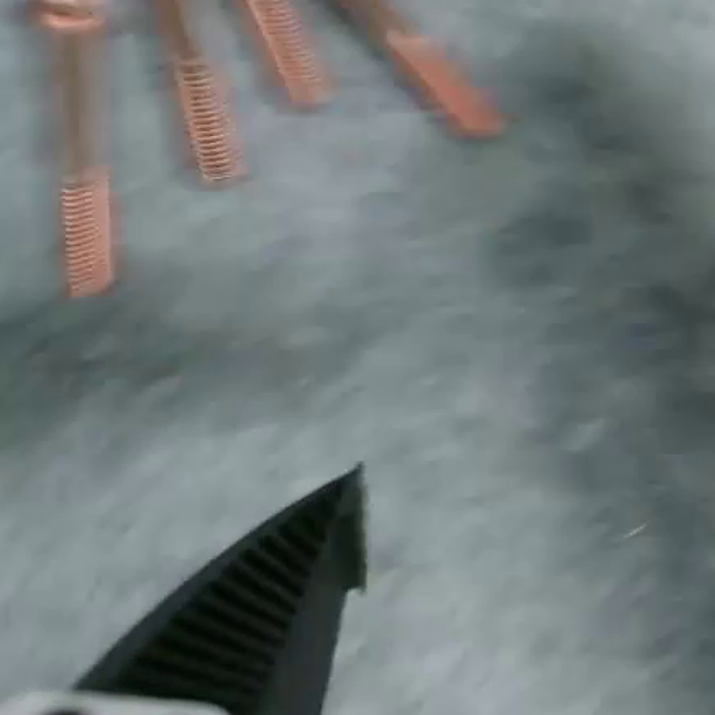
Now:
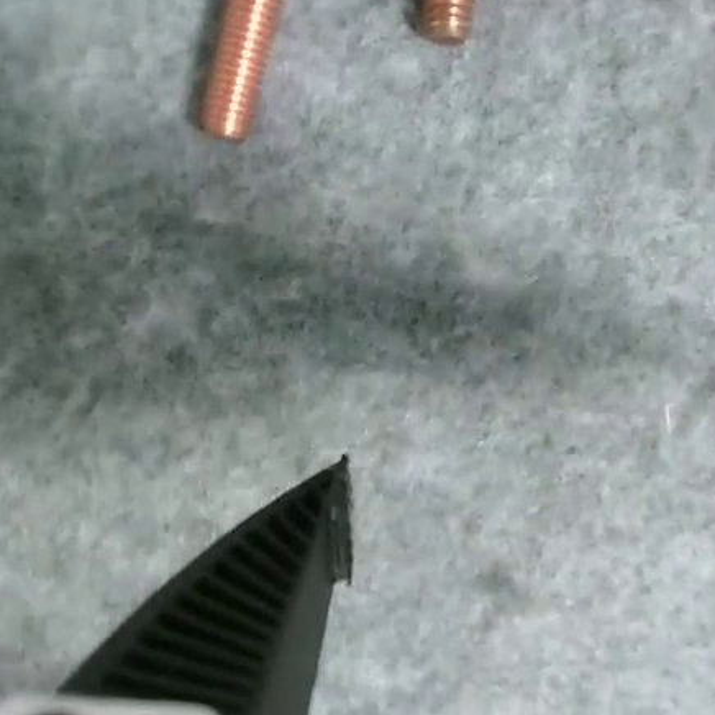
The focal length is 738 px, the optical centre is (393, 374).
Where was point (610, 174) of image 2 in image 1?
[373, 243]
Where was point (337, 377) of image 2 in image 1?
[218, 440]
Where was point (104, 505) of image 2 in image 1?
[75, 578]
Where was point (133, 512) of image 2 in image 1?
[97, 577]
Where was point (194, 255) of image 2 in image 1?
[92, 381]
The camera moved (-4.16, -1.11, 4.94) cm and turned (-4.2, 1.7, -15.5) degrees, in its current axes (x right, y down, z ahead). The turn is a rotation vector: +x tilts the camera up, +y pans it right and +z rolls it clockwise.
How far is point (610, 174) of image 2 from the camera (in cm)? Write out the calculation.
Same point in image 1: (373, 243)
Lens distortion: small
Without the rotation = (373, 243) rotated by (4.2, -1.7, 15.5) degrees = (395, 183)
Disparity in x = 395 - 610 = -215 px
Pixels from centre = 395 - 393 = 2 px
Depth = (focal length * move right - pixels from centre * move ahead) / disparity = (738 * (-4.16) - 2 * 4.94) / (-215) = (-3070.08 - 9.88) / (-215) = -3079.96 / (-215) = 14.3 cm
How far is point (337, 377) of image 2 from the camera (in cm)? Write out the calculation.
Same point in image 1: (218, 440)
Lens distortion: small
Without the rotation = (218, 440) rotated by (4.2, -1.7, 15.5) degrees = (191, 334)
Disparity in x = 191 - 337 = -146 px
Pixels from centre = 191 - 393 = -202 px
Depth = (focal length * move right - pixels from centre * move ahead) / disparity = (738 * (-4.16) - (-202) * 4.94) / (-146) = (-3070.08 - (-997.88)) / (-146) = -2072.2 / (-146) = 14.2 cm
